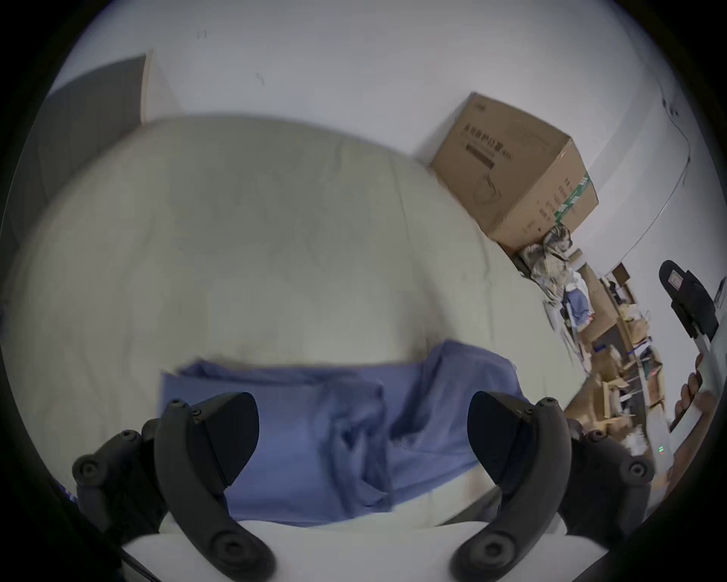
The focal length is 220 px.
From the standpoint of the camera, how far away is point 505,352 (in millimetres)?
350

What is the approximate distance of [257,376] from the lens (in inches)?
6.96

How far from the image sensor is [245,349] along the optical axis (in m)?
0.195

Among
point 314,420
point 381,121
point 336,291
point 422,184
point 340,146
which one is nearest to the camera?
point 314,420

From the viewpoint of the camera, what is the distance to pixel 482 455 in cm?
6.5

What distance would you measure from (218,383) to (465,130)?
3.988 feet

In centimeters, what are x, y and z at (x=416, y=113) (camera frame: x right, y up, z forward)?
(25.0, 85.1, 77.6)

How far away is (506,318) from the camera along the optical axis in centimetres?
42.0

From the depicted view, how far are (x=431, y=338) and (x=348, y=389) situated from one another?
153mm

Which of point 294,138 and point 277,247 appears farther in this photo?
point 294,138

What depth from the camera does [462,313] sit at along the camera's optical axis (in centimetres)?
36.0

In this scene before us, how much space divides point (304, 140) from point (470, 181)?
26.60 inches

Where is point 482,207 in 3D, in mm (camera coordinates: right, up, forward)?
(461, 329, 713)

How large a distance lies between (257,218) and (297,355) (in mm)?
225

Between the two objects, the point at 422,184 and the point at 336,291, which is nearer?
the point at 336,291

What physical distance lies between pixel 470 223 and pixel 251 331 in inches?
29.24

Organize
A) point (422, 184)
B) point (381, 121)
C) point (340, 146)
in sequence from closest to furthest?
1. point (340, 146)
2. point (422, 184)
3. point (381, 121)

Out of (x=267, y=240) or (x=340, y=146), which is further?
(x=340, y=146)

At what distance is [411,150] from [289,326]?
1.103 metres

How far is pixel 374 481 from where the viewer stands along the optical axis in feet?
0.498

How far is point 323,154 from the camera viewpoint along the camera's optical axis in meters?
0.545

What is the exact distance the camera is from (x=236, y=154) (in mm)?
391

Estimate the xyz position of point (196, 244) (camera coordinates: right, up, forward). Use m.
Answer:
(-0.229, 0.064, 0.231)
